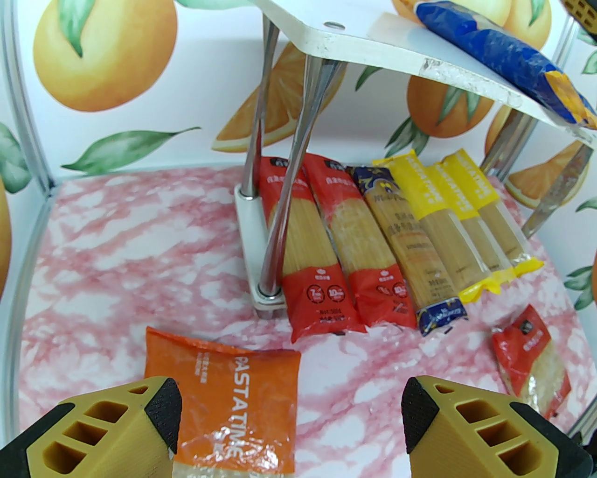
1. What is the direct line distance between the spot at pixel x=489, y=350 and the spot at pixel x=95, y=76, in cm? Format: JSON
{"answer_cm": 80.5}
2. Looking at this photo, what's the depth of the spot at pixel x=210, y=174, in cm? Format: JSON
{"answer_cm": 56.4}
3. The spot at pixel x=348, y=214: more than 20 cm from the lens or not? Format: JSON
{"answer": true}
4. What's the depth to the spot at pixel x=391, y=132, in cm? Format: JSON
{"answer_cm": 62.8}
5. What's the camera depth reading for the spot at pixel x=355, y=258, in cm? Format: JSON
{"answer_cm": 36.6}
